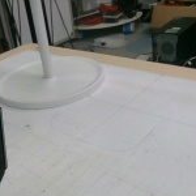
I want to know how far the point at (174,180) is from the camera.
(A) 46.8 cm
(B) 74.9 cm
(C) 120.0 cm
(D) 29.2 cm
D
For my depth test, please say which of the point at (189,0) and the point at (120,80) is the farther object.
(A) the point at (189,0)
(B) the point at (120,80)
A
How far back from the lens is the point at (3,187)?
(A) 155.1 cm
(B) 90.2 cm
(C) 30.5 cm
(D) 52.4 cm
C
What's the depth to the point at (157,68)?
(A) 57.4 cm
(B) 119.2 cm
A
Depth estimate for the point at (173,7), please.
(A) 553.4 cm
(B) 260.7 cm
B
